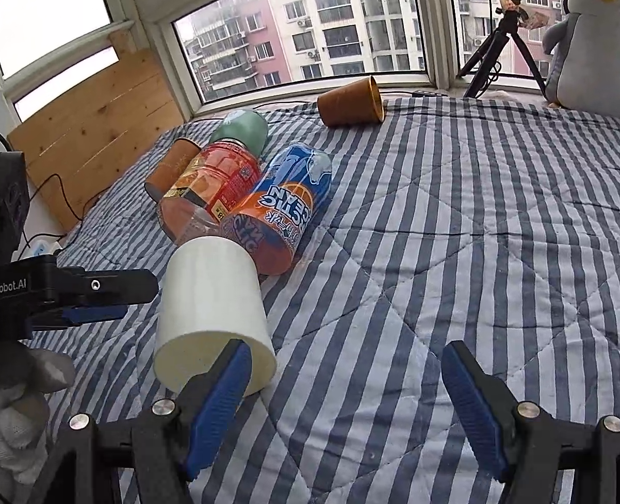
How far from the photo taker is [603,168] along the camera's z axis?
24.4cm

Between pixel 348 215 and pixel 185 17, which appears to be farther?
pixel 185 17

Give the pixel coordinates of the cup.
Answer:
(209, 309)

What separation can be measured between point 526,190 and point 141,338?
0.396 m

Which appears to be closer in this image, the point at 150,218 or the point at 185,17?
the point at 150,218

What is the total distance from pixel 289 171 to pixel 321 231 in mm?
63

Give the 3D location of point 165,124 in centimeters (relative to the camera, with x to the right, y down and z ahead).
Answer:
(-40.8, -35.3, 77.1)

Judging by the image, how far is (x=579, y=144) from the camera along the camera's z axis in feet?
0.937

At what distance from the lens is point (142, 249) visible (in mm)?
370

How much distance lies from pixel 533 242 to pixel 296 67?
0.686m

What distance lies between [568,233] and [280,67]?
729 millimetres

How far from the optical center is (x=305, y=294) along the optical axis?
0.243m

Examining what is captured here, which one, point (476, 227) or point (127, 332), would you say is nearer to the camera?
point (476, 227)

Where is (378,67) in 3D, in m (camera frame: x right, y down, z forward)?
(0.143, -0.414, 0.613)

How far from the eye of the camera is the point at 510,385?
147 mm

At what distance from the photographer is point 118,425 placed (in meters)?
0.067

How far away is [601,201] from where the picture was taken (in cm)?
21.4

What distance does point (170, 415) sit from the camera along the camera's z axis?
0.232ft
